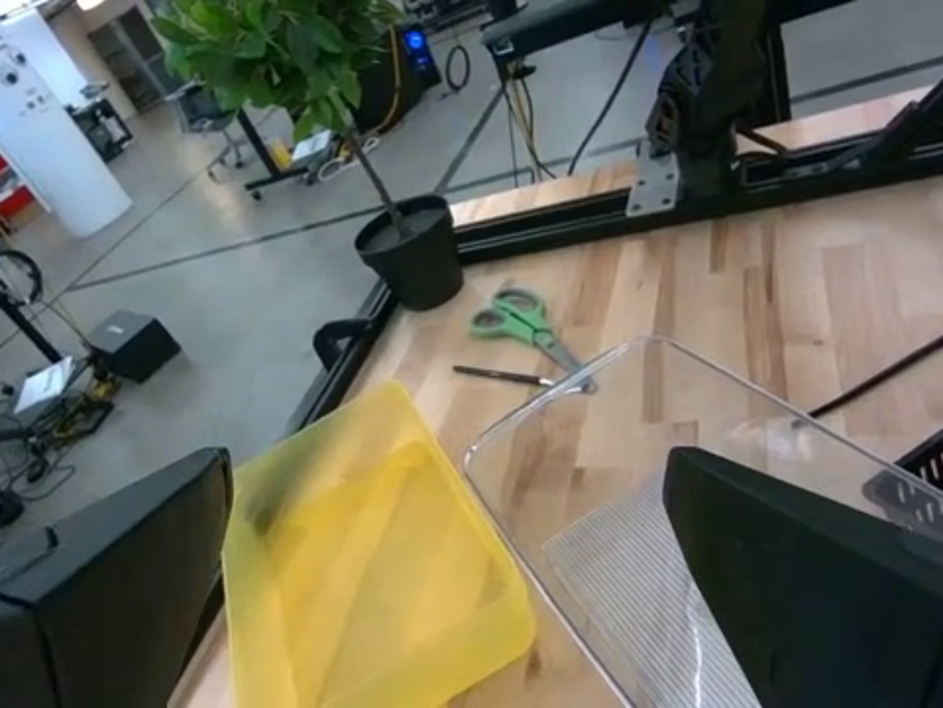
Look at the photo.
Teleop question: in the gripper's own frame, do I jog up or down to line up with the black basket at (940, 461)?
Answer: Move the gripper down.
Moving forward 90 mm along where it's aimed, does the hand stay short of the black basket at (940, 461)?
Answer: yes
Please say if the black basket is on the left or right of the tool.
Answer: Easy: right.
